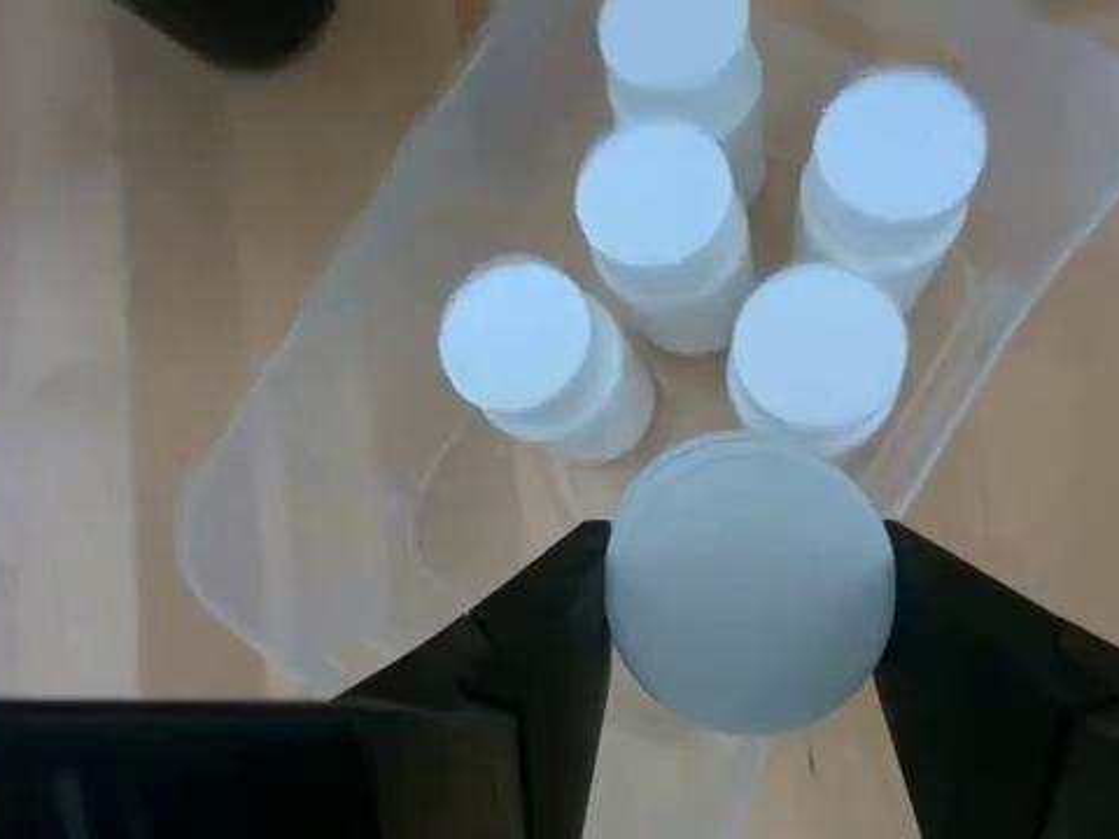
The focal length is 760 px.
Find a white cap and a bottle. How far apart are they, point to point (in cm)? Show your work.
White cap: pixel (821, 329), depth ~ 15.7 cm
Bottle: pixel (542, 364), depth ~ 16.7 cm
Gap in the image plane ~ 6.0 cm
Depth gap = 16.7 - 15.7 = 1.0 cm
Straight-line distance = sqrt(gap in the image plane**2 + depth gap**2) = sqrt(6.0**2 + 1.0**2) = 6.1 cm
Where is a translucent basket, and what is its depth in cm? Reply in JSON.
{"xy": [371, 509], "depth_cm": 24.4}
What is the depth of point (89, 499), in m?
0.26
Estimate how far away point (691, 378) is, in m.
0.23
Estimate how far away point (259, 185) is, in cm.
27.3
